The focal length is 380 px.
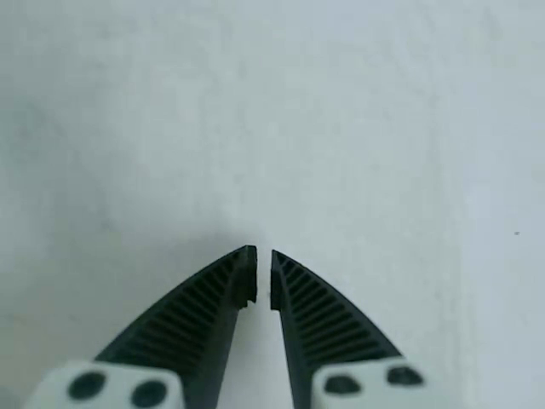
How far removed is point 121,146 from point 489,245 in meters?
0.14

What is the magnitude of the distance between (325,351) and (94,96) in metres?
0.12

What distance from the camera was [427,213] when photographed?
13.8 centimetres

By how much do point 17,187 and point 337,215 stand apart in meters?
0.11

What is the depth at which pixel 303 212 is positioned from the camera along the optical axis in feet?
0.45

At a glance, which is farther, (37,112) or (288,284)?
(37,112)

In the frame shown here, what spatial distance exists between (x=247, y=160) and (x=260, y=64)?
36 mm

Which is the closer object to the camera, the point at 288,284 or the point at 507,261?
the point at 288,284

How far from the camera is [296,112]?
5.53 inches

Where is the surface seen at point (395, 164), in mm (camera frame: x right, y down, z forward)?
(42, -14, 139)

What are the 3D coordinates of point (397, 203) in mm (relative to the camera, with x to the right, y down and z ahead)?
(42, -1, 138)

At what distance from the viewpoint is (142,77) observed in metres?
0.14

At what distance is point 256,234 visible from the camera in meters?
0.14

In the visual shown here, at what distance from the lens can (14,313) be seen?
13.2 centimetres

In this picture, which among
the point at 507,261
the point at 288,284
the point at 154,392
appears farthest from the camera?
the point at 507,261

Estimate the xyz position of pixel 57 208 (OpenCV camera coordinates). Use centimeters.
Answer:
(-7.8, 0.1, 13.6)

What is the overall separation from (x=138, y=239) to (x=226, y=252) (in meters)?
0.03

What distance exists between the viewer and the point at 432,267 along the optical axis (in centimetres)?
13.6

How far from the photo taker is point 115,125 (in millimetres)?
139

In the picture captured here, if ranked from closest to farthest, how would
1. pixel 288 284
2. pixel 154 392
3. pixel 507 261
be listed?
pixel 154 392
pixel 288 284
pixel 507 261

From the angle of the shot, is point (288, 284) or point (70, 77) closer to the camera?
point (288, 284)

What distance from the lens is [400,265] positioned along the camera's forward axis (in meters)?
0.14

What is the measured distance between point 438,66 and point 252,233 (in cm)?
9.3
